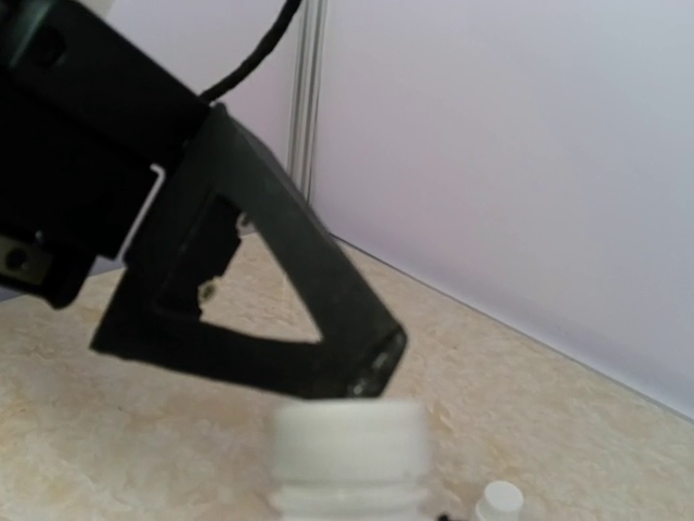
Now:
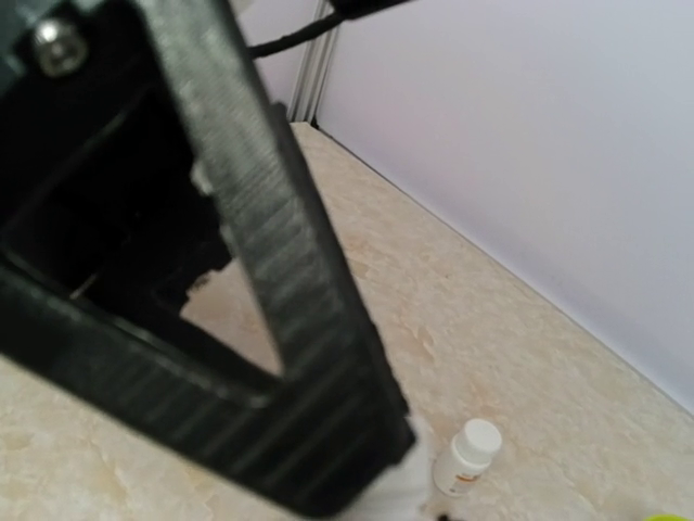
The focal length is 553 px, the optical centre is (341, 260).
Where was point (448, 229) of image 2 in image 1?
[451, 301]
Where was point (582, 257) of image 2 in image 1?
[584, 304]
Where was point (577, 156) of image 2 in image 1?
[559, 208]
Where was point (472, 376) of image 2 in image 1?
[492, 440]
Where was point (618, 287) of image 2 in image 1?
[624, 325]
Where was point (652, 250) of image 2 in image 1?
[648, 283]
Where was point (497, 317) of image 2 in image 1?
[509, 378]
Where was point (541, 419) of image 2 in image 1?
[567, 470]
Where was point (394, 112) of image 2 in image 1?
[381, 198]
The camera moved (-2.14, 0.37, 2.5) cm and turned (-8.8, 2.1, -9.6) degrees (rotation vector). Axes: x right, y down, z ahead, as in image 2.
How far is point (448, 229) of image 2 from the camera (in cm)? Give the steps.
Match in image 1: (451, 301)
Lens distortion: small
Corrected for the turn = (451, 301) rotated by (8.8, -2.1, 9.6) degrees = (429, 232)
Shift in x = 429 − 448 = -19 px
Pixels from centre = 429 − 341 = 88 px
Depth = (focal length × move right − pixels from centre × move ahead) ÷ shift = (553 × (-2.14) − 88 × 2.5) ÷ (-19) = (-1183.42 − 220) ÷ (-19) = -1403.42 ÷ (-19) = 73.9 cm
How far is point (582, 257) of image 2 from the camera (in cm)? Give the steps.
Match in image 1: (584, 304)
Lens distortion: too large to triangulate
Depth by eye ≈ 64.2 cm
